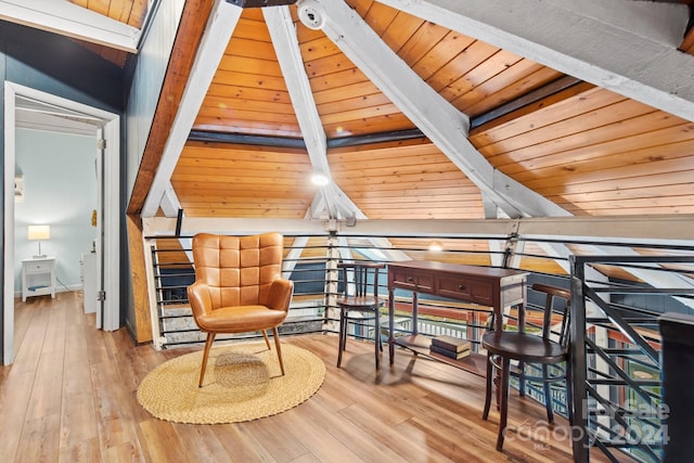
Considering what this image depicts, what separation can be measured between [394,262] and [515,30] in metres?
1.68

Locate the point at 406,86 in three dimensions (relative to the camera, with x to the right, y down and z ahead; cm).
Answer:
(36, -89, 210)

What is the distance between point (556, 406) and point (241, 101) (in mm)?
3378

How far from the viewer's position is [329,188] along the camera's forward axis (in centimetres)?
350

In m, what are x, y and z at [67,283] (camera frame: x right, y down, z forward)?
(-4.47, 0.83, 5.51)

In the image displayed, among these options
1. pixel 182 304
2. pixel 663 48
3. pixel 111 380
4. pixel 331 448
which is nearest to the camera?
pixel 663 48

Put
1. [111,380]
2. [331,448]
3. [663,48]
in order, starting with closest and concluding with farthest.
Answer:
[663,48] < [331,448] < [111,380]

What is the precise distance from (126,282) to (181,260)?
925 millimetres

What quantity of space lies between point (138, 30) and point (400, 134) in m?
2.17

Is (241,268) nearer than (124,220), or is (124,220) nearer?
(241,268)

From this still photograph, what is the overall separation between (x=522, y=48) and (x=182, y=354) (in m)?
3.00

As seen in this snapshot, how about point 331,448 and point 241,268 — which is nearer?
point 331,448

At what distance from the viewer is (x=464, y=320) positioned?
5.73 metres

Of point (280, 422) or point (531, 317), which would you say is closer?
point (280, 422)

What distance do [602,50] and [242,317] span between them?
2.17 metres

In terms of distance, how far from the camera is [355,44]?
190 cm

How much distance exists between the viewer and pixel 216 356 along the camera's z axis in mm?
2713

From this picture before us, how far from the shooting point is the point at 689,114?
44.7 inches

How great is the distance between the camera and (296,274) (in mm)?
5570

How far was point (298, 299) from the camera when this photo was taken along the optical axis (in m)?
5.50

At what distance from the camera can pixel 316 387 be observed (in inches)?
87.4

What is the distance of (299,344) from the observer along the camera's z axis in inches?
120

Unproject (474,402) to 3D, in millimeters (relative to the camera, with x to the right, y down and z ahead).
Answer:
(762, 1024, 2057)
